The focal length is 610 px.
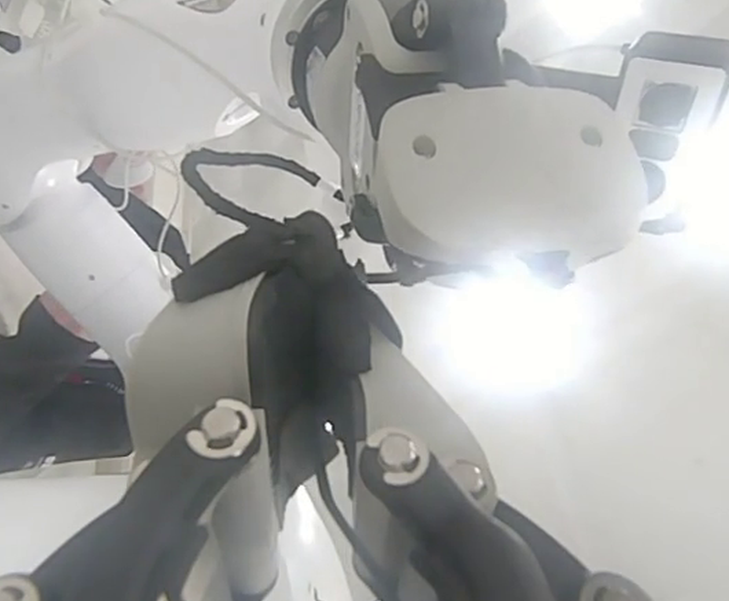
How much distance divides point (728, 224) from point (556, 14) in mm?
2640

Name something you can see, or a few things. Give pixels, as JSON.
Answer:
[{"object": "zip tie", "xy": [248, 264]}]

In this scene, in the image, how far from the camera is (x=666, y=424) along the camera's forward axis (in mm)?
4481

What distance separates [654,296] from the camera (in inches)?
184.15

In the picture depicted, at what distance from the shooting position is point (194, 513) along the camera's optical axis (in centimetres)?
8.6

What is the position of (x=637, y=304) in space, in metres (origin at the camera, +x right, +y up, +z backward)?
(2.009, -0.027, -4.721)

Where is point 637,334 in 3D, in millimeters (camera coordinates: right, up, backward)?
(1991, -250, -4679)

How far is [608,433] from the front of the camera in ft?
15.236

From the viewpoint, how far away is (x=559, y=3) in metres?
5.847

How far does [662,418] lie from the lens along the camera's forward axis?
450.3cm

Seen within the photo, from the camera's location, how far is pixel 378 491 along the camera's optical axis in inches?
3.66

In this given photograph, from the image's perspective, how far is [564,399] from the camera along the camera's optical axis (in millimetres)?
4851
